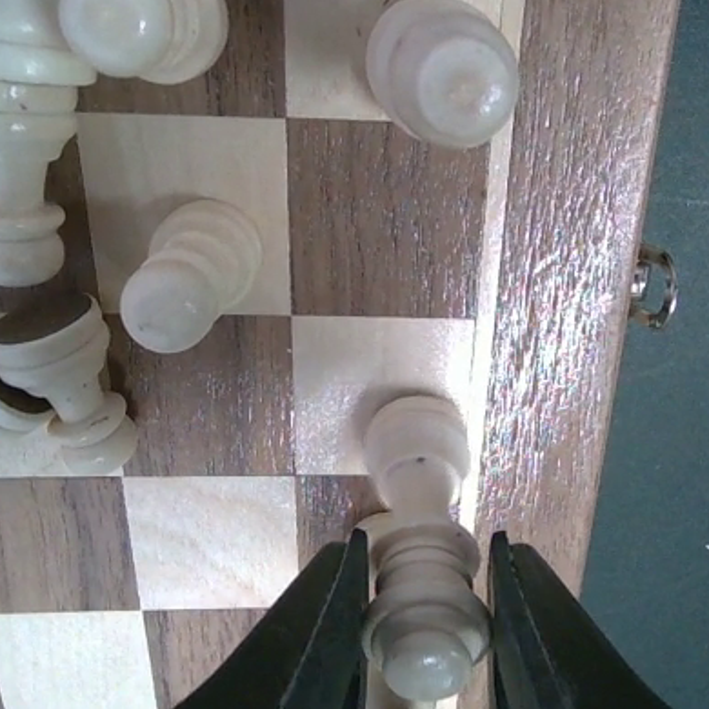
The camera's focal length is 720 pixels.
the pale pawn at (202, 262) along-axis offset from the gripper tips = 0.5 in
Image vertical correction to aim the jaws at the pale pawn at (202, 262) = Up
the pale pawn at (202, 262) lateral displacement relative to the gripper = Left: 1.1 in
